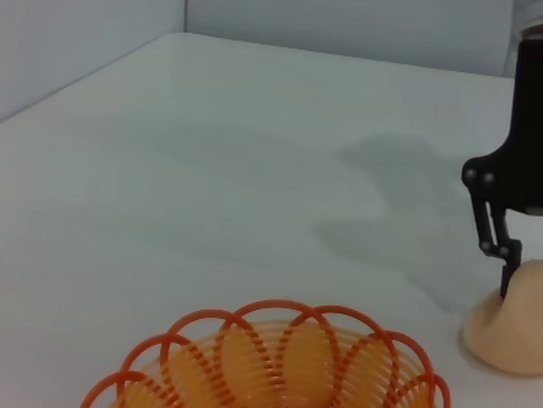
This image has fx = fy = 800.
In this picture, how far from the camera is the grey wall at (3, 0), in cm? 64cm
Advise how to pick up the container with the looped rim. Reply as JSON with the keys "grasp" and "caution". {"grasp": "Pinch the rim gently from above, with one finger inside and one outside.", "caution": "Keep it level and avoid squeezing hard, as the thin loops may bend."}
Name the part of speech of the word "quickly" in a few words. An adverb
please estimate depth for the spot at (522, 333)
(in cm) 42cm
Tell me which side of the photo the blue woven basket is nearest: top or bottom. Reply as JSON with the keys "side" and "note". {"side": "bottom", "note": "The basket is orange, not blue."}
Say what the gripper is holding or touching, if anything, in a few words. A smooth tan object
